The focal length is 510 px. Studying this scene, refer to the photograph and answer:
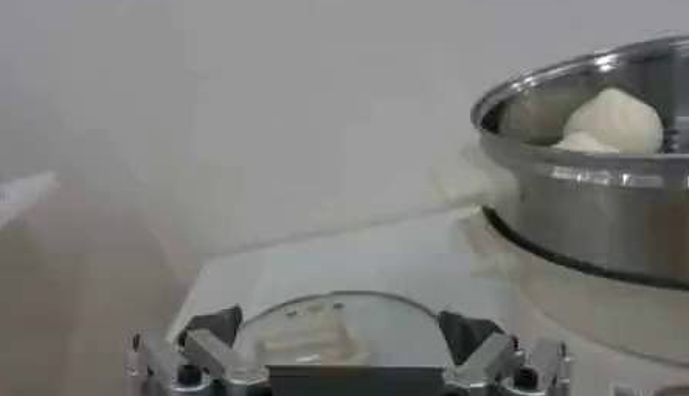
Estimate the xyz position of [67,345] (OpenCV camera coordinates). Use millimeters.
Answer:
(-514, 273, 922)

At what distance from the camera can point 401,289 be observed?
1.991 feet

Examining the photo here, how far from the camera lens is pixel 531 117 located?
0.461m

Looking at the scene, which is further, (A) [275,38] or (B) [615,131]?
(A) [275,38]

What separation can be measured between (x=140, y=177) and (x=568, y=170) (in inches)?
26.12

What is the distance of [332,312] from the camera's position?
0.569 meters

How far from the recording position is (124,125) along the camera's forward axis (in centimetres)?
74.5

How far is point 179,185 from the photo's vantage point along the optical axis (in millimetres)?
780

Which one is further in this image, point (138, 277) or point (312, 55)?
point (138, 277)

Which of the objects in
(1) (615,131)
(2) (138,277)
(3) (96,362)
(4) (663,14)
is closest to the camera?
(1) (615,131)

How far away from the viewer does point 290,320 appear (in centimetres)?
56.9

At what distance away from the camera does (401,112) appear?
71.5 centimetres

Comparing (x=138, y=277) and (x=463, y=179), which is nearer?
(x=463, y=179)

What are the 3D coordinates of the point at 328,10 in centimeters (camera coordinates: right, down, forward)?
(-2.2, -24.6, 66.7)

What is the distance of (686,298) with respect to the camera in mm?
269

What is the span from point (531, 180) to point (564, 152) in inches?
1.31

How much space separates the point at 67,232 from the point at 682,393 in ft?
2.746

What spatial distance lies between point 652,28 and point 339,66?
39.5 centimetres

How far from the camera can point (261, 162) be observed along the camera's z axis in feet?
2.482

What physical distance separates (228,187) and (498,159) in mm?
521

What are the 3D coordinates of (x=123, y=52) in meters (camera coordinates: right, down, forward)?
(-0.313, -0.206, 0.703)

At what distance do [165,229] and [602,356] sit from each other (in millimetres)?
662

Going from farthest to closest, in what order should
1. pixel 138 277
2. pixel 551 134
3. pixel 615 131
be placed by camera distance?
pixel 138 277, pixel 551 134, pixel 615 131
